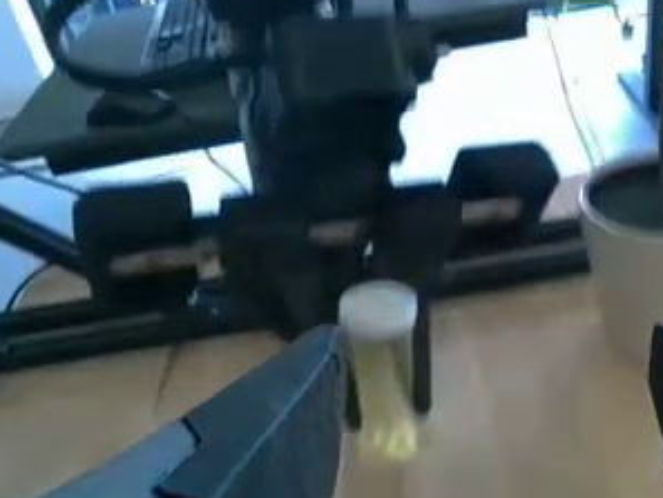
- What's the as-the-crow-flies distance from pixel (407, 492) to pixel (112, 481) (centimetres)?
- Looks like 48.6 cm.
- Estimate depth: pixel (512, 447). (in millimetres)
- It's about 530 mm away.
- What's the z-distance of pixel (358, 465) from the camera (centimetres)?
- 55.1 cm or so.
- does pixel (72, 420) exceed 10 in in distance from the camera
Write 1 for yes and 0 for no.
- 1
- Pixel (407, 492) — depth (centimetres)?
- I'd estimate 52.0 cm.
